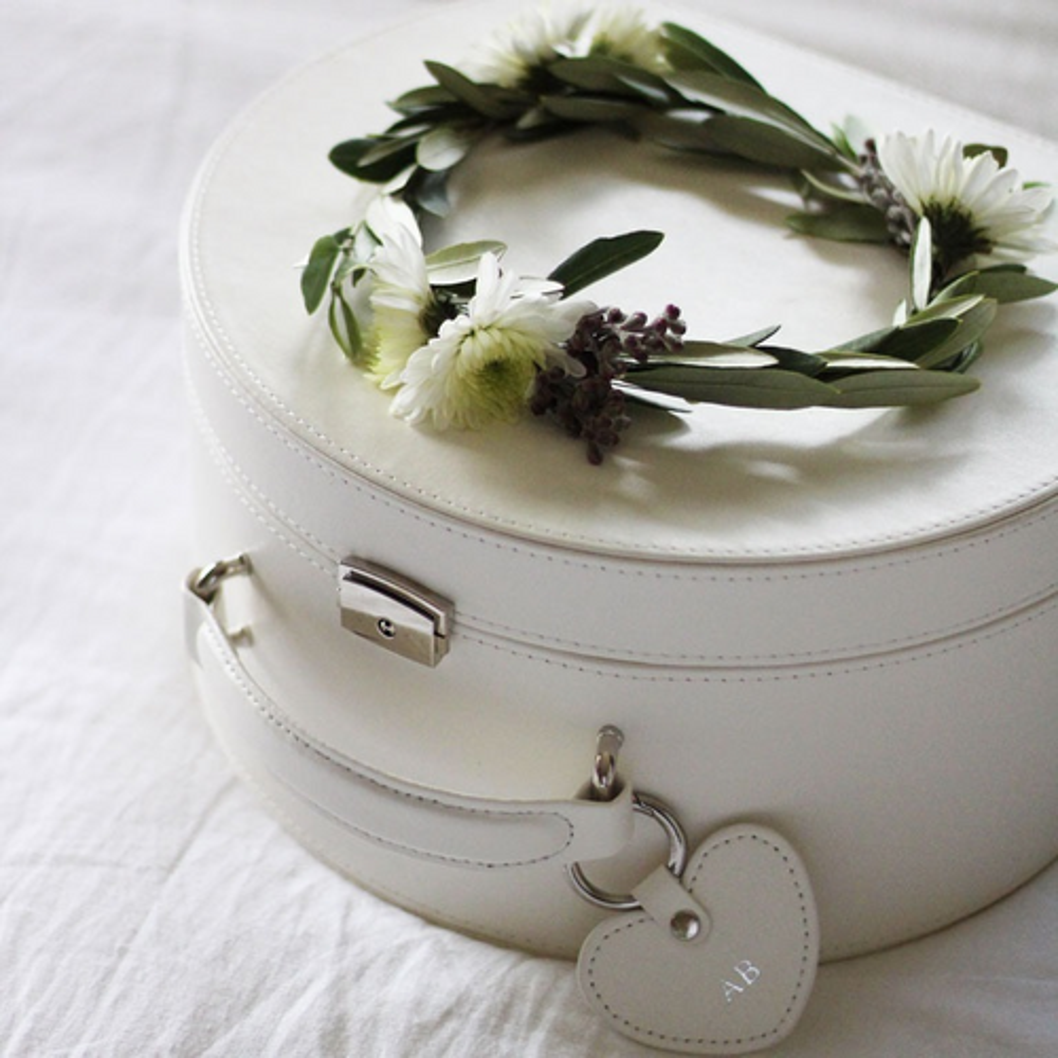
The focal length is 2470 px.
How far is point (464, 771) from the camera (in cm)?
71.6
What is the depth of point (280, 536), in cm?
72.0
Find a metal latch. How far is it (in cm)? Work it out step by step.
Position in the image: (394, 612)
Endpoints: (339, 576), (447, 646)
Size in pixels = sqrt((447 - 339)^2 + (646 - 576)^2) = 129 px
Actual size: about 3.6 cm
Distance from the camera = focal length * actual size / size in pixels = 2470 * 3.6 / 129 = 68.9 cm
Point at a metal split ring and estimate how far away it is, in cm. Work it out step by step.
Position in the image: (673, 860)
Endpoints: (589, 902), (676, 819)
Size in pixels = sqrt((676 - 589)^2 + (902 - 819)^2) = 120 px
Actual size: about 3.4 cm
Distance from the camera = focal length * actual size / size in pixels = 2470 * 3.4 / 120 = 70.0 cm
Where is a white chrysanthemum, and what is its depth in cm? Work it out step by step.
Position in the image: (487, 354)
Endpoints: (409, 420), (557, 295)
Size in pixels = sqrt((557 - 409)^2 + (420 - 295)^2) = 194 px
Actual size: about 5.3 cm
Distance from the camera = focal length * actual size / size in pixels = 2470 * 5.3 / 194 = 67.5 cm
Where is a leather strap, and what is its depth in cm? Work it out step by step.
Position in the image: (388, 792)
Endpoints: (202, 695), (608, 855)
Size in pixels = sqrt((608 - 202)^2 + (855 - 695)^2) = 436 px
Actual size: about 12.3 cm
Distance from the camera = focal length * actual size / size in pixels = 2470 * 12.3 / 436 = 69.7 cm
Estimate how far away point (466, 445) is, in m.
0.691
